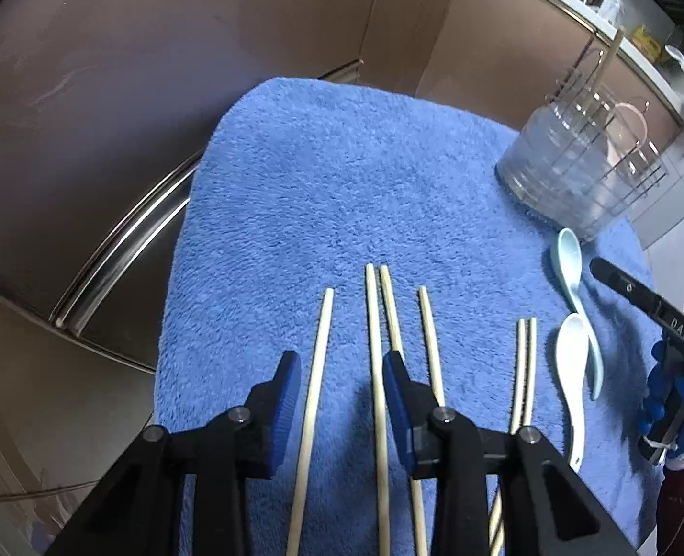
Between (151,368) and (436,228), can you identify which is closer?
(436,228)

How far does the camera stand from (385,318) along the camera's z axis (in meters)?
0.170

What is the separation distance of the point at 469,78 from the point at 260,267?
1046mm

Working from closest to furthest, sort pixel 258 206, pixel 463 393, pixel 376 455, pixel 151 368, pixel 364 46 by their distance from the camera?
pixel 376 455
pixel 463 393
pixel 258 206
pixel 151 368
pixel 364 46

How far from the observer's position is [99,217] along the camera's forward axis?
17.4 cm

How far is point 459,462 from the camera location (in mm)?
57

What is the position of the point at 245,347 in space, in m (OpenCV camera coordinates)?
(-0.052, 0.037, 0.150)

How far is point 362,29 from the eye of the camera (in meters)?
0.345

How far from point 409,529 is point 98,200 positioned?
1.002 ft

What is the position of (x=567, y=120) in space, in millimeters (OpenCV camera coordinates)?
(176, -124, 155)

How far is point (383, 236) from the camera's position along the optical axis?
0.195 m

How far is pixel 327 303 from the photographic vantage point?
166mm

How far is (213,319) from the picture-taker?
0.153 m

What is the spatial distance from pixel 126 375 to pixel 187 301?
264mm

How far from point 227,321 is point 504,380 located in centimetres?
17.5

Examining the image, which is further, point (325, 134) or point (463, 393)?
point (325, 134)

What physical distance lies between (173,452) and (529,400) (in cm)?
19.9

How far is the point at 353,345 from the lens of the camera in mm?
160

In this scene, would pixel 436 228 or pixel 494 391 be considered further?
pixel 436 228

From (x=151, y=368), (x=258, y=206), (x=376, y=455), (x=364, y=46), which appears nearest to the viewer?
(x=376, y=455)

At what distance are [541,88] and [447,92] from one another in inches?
13.93

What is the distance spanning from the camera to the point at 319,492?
0.121 m

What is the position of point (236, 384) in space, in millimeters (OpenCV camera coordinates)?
(-55, 55, 140)
